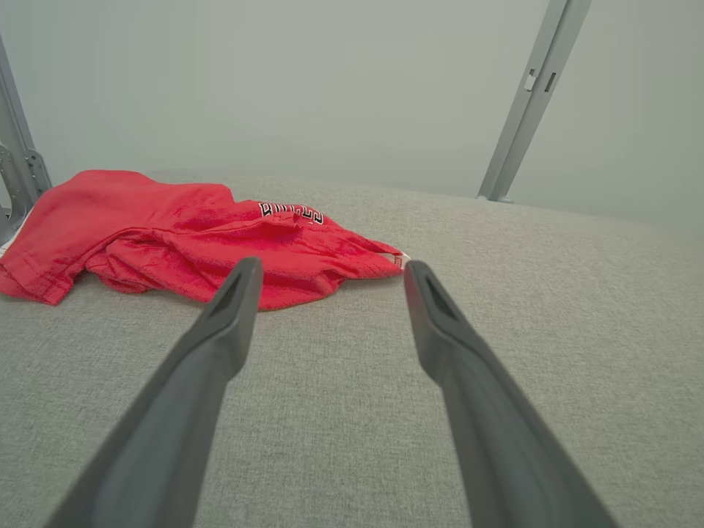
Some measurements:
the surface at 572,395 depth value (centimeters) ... 23.6
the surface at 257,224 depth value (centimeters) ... 26.3
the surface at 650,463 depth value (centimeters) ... 20.9
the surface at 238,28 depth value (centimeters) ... 50.0
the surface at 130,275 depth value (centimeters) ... 22.9
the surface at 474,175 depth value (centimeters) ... 75.2
